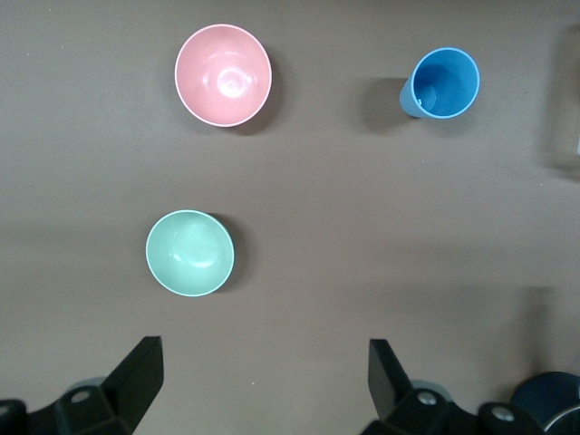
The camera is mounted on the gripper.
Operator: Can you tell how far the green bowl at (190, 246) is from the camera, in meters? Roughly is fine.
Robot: 0.58m.
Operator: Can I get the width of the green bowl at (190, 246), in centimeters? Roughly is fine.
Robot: 14cm.
